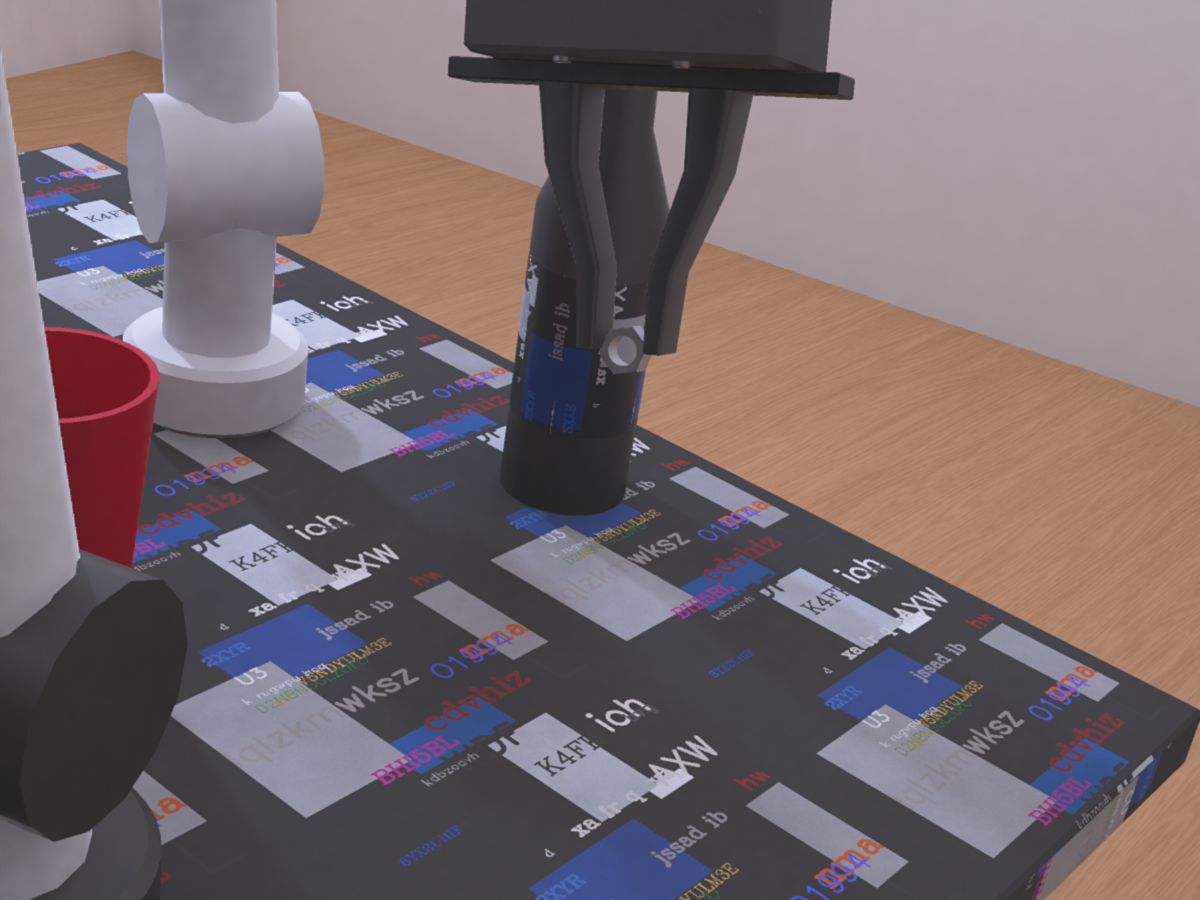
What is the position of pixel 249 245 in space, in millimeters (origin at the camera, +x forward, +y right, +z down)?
(808, -160, -93)

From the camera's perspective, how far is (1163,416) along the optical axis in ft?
10.96

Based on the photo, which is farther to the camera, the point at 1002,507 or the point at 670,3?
the point at 1002,507

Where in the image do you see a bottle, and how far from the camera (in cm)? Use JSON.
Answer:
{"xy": [561, 380], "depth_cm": 78.3}

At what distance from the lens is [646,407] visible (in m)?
3.06

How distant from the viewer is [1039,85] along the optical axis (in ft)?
10.99

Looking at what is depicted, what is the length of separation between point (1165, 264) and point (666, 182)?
41.89 inches

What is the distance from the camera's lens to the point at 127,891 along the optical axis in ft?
1.69

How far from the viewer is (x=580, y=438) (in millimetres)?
795

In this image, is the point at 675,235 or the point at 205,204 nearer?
the point at 675,235

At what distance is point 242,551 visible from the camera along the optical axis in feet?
2.45

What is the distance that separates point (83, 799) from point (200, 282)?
1.217 ft

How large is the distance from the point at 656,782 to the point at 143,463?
218 millimetres

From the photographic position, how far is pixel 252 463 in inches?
32.09

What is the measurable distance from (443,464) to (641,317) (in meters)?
0.13

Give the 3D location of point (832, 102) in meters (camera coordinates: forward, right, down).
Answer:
(3.570, 0.468, -0.699)

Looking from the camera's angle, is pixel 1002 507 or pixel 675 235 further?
pixel 1002 507

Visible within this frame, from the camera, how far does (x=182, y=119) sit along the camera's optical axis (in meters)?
0.77
